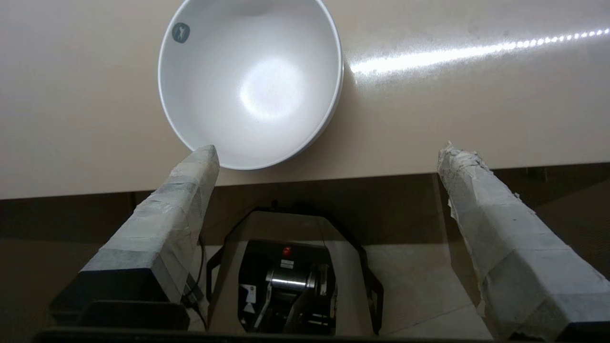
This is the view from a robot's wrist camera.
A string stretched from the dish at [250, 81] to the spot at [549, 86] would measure 20 centimetres.
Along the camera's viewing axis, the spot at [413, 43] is 21 centimetres out.
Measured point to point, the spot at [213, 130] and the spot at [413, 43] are 15 centimetres apart.
